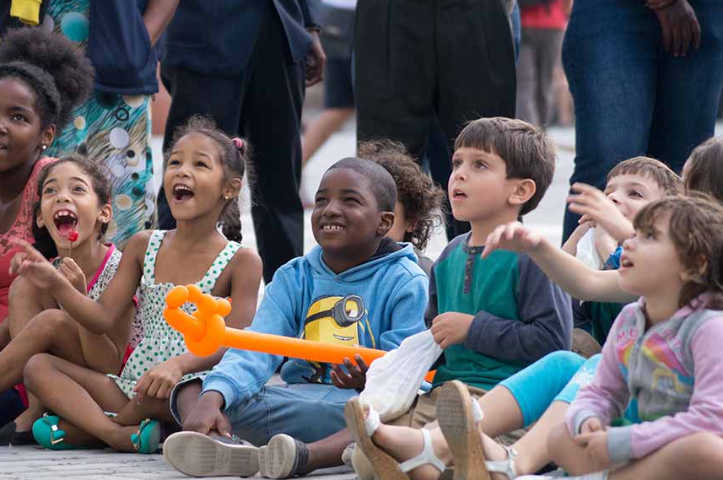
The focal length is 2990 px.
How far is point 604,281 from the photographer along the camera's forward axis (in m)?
7.46

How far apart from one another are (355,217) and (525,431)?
1284 millimetres

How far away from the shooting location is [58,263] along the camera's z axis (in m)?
10.2

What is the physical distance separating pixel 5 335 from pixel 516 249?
3.33 meters

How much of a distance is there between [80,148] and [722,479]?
204 inches

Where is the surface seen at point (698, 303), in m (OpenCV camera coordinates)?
(0.76, 0.14, 6.73)

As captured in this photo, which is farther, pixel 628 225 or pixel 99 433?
pixel 99 433

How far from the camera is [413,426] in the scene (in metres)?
8.24

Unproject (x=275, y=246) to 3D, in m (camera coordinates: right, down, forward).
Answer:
(-0.36, 0.03, 12.41)

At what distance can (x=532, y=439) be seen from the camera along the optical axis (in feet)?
24.1

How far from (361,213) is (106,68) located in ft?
6.93

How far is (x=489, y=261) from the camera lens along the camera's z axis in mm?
8240

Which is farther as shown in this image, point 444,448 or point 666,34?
point 666,34

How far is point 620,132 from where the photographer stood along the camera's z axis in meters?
10.3

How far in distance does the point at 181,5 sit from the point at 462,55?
1658 millimetres

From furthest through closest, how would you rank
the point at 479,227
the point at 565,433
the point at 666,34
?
1. the point at 666,34
2. the point at 479,227
3. the point at 565,433

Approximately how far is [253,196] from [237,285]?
2.81 m

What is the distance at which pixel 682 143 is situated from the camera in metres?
10.5

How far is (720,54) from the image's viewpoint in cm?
1041

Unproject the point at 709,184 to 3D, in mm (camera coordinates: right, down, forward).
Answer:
(899, -144, 7723)

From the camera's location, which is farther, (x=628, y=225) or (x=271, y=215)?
(x=271, y=215)

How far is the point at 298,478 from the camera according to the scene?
824 centimetres

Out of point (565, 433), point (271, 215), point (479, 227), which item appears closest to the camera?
point (565, 433)
